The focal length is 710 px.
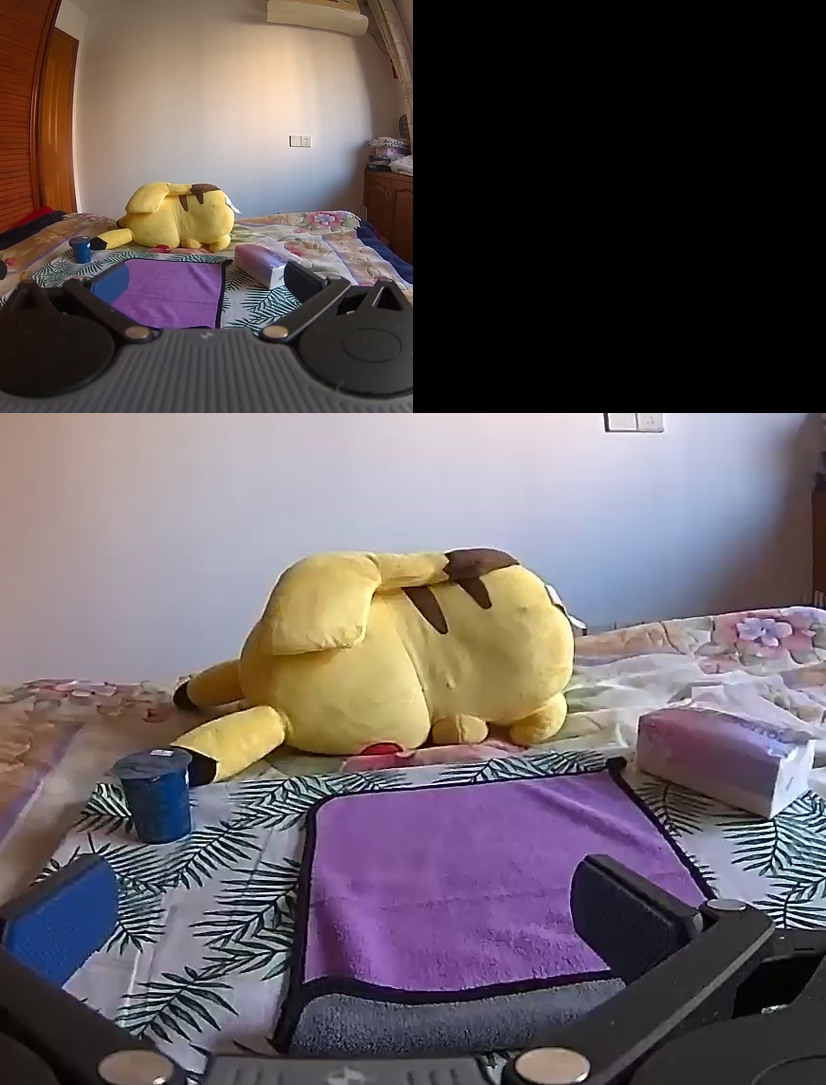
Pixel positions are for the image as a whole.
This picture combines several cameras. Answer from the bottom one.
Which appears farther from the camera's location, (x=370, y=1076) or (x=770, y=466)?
(x=770, y=466)

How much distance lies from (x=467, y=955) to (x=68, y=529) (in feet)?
5.53

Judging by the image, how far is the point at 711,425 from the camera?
5.404 ft

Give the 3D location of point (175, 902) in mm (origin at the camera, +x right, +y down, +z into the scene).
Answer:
(-170, 114, 483)

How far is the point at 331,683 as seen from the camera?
29.05 inches

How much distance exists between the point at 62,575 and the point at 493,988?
172.5cm

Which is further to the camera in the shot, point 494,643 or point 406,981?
point 494,643

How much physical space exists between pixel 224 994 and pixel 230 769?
0.34 metres

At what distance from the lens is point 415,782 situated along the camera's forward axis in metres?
0.66

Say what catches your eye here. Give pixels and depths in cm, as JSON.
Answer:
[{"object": "purple towel", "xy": [486, 876], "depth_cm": 49.9}, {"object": "tissue pack", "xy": [721, 756], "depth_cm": 57.1}, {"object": "yellow plush toy", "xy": [409, 658], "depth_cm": 77.0}, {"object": "blue cup", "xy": [152, 793], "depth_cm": 55.0}]

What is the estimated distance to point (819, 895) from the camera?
439 mm

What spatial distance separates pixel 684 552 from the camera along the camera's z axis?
1.77m

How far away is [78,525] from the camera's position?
163.2 cm

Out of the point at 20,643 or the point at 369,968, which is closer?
the point at 369,968

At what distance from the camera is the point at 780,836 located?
0.52 meters

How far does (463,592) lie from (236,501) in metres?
1.09

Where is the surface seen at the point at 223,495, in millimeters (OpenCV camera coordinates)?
(-470, -631, 1644)

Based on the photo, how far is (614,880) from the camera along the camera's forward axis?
120mm
